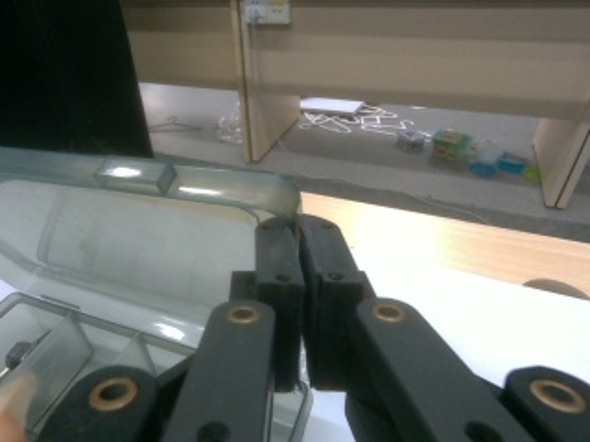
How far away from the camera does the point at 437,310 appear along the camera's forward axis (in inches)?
10.96

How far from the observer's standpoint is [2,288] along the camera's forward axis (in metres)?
0.289

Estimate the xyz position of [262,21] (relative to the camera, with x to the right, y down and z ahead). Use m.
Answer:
(-0.117, -0.712, 1.417)

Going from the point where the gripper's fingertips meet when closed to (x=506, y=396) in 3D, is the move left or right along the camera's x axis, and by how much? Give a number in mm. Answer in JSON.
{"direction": "right", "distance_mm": 31}

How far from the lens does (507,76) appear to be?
1.318 metres

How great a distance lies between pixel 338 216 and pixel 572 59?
1224 millimetres

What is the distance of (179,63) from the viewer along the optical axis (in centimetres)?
163.2

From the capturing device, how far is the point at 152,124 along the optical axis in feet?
7.130

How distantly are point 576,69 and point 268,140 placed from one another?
1.128m

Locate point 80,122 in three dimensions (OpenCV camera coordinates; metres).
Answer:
(-0.583, -0.268, 1.035)

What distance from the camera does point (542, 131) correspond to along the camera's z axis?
5.750 feet

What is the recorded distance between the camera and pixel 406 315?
7.1cm

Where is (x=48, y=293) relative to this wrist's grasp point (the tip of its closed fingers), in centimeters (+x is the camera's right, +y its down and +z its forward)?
(-14.6, 3.7, 11.5)

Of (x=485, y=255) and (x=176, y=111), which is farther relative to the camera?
(x=176, y=111)

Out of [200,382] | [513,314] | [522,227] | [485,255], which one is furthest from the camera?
[522,227]

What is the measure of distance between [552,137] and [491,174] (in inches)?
9.33

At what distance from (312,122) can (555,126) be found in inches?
41.63

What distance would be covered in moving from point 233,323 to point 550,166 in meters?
1.758

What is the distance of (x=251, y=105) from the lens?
164.8 centimetres

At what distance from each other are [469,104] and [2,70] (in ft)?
4.467

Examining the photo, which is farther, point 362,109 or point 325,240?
point 362,109

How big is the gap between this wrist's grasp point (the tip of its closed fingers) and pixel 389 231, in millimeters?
278

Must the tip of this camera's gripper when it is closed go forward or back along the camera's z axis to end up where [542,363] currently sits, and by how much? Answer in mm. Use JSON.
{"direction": "forward", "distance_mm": 135}

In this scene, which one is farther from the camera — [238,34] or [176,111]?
[176,111]

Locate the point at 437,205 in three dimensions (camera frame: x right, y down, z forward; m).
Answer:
(0.518, -0.057, 1.521)

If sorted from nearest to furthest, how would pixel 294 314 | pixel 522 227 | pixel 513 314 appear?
pixel 294 314 < pixel 513 314 < pixel 522 227

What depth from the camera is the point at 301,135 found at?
202.2 cm
